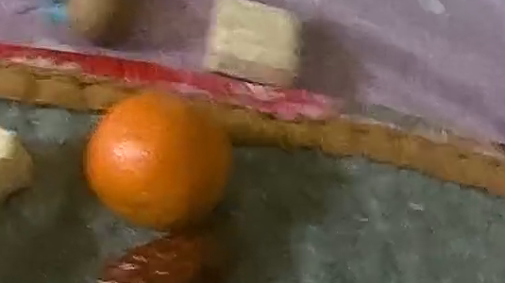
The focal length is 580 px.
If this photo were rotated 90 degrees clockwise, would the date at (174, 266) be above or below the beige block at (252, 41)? Above
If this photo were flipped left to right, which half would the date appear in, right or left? Right
